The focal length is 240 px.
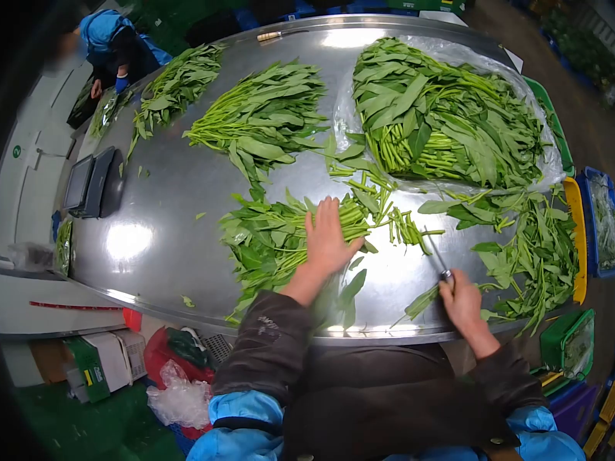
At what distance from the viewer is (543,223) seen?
0.394m

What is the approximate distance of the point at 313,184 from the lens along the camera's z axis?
0.564m

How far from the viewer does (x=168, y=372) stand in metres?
0.813

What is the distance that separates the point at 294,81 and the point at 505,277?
0.779m

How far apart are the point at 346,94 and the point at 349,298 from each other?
511 millimetres

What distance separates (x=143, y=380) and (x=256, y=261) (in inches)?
72.80

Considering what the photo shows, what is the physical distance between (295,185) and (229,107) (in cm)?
33.9

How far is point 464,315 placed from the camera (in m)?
0.350

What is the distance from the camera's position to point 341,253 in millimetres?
424

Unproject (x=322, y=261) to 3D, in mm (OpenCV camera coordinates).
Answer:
(27, 55, 419)

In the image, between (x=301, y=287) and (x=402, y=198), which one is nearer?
(x=301, y=287)

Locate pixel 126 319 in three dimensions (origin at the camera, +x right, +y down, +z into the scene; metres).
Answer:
(-1.410, 0.660, 1.317)

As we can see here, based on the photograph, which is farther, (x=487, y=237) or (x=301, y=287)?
(x=487, y=237)

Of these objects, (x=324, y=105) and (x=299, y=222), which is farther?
(x=324, y=105)

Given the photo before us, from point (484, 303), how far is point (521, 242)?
19.7cm

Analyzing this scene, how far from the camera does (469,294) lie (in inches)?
14.34

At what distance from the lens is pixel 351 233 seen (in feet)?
1.606

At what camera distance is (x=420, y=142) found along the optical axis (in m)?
0.454

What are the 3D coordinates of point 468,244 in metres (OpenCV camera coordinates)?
(0.379, 0.033, 0.469)

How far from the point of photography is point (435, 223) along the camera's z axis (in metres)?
0.483

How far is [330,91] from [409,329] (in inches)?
26.47
